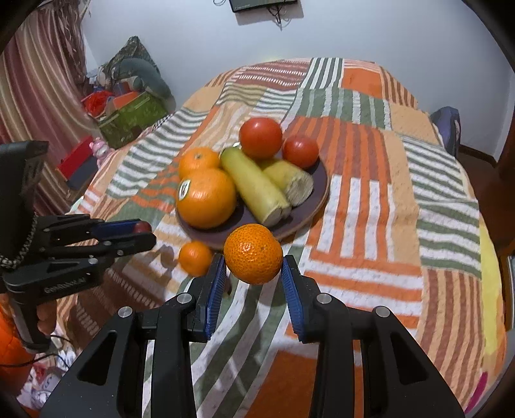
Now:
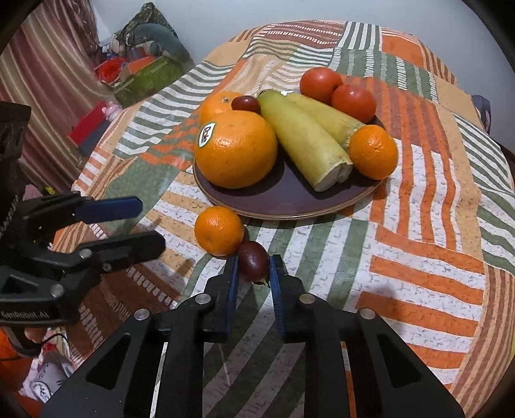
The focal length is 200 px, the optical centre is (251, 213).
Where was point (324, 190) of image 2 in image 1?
[273, 225]
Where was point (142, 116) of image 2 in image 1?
[130, 160]
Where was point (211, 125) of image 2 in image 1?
[187, 183]
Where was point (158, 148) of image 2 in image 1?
[146, 191]
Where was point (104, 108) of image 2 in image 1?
[91, 144]
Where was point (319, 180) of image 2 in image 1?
[264, 220]
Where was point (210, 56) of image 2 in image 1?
[188, 102]
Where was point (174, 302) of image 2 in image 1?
hidden
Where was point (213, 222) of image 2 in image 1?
[191, 252]
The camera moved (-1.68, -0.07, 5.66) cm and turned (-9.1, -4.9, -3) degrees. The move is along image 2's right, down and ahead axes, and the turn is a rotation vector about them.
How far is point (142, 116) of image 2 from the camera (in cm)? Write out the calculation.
Same point in image 1: (130, 160)
Lens distortion: too large to triangulate
Depth ≈ 30.2 cm
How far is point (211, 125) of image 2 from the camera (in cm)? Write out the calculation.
Same point in image 1: (187, 183)
Lens distortion: too large to triangulate
Depth ≈ 13.5 cm
